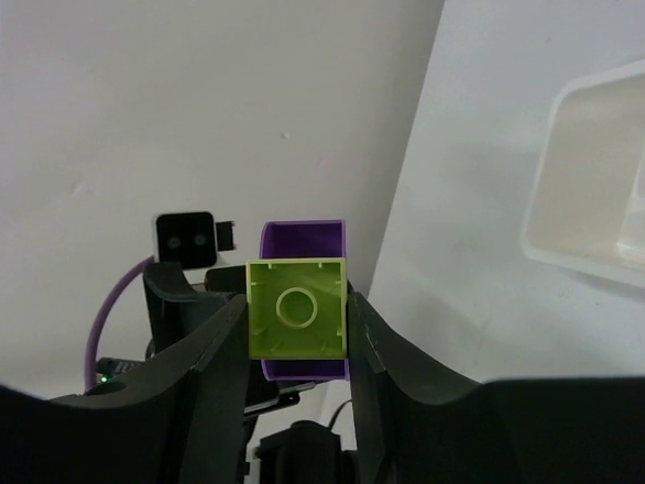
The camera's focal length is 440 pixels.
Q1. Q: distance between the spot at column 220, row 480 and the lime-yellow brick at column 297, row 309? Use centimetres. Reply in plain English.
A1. A string stretched from the spot at column 220, row 480 to the lime-yellow brick at column 297, row 309 would measure 6.2 centimetres.

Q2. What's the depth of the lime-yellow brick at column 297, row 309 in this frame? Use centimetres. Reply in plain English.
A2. In this image, the depth of the lime-yellow brick at column 297, row 309 is roughly 14.6 centimetres.

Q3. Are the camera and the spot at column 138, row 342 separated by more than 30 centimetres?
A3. yes

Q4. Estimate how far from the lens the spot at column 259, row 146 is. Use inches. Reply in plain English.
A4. The estimated depth of the spot at column 259, row 146 from the camera is 25.2 inches.

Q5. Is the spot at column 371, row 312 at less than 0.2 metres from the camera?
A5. yes

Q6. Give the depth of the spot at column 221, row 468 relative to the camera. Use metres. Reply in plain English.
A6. From the viewpoint of this photo, the spot at column 221, row 468 is 0.094 metres away.

